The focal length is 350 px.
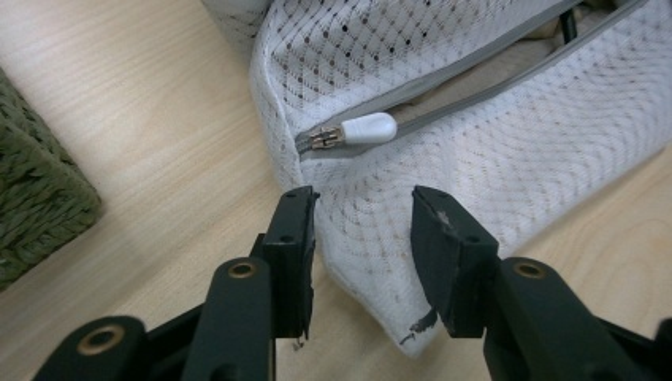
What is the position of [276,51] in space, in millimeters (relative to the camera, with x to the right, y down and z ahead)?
(-21, -49, 121)

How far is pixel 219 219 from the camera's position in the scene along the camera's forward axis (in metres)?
0.13

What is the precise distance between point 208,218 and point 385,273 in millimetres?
75

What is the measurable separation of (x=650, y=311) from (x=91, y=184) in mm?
211

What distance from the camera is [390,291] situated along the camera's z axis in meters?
0.09

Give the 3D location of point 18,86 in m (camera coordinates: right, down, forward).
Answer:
(-0.169, -0.055, 0.182)

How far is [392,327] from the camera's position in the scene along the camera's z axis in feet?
0.35

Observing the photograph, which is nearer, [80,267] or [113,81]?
[80,267]

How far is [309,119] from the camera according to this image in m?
0.13

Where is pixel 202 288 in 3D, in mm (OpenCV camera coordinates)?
(-47, 34, 119)

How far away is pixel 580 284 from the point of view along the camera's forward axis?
0.380ft

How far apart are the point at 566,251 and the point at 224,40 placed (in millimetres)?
198

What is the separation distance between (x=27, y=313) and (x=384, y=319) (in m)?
0.12

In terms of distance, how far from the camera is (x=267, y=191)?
0.460 feet

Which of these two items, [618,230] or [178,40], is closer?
[618,230]

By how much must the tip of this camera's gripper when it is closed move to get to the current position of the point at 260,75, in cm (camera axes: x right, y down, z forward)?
(-3.5, -4.6, 0.2)

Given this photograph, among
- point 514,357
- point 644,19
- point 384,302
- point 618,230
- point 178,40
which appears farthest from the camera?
point 178,40

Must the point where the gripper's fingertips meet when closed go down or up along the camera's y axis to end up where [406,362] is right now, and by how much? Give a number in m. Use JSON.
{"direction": "down", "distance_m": 0.045}

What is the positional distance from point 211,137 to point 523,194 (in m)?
0.13

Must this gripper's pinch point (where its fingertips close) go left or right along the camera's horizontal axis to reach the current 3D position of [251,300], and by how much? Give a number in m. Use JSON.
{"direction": "left", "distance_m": 0.024}

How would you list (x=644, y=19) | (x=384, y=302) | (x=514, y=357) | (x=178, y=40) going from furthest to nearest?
(x=178, y=40) > (x=644, y=19) > (x=384, y=302) > (x=514, y=357)

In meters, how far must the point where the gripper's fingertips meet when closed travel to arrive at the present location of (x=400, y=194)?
0.01

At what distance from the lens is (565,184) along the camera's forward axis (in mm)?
130

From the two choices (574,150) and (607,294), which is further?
(574,150)

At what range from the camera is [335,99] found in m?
0.14

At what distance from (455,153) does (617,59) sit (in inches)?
3.90

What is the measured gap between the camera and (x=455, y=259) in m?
0.07
